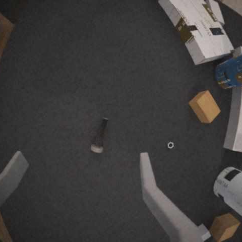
In this picture, how far from the camera is the spot at 241,128? Reply in plain English. -> From where the picture was taken, the spot at 241,128 is about 212 mm away.
Depth of the cube seen at 204,232 from the viewer? Reply in plain English. -> From where the picture was taken, the cube seen at 204,232 is about 198 mm away.
What is the direct line distance between the block seen at 204,107 and the bolt seen at 99,137? Reply in plain English. -> Taking depth into account, the block seen at 204,107 and the bolt seen at 99,137 are 171 mm apart.
Given the block seen at 204,107 and the nut seen at 172,144, return the one farther from the camera. Reply in plain English. -> Of the block seen at 204,107 and the nut seen at 172,144, the one with the larger depth is the nut.
How far from the camera would you say the box seen at 198,29 is? Reply in plain English. -> Seen from the camera, the box seen at 198,29 lies at a depth of 172 mm.
Give the depth of the bolt seen at 99,137 relative to the camera. Reply in plain English. -> The z-distance from the camera to the bolt seen at 99,137 is 200 mm.
How much distance separates the camera from the spot at 224,159? Reply in plain English. -> The range from the camera to the spot at 224,159 is 217 mm.
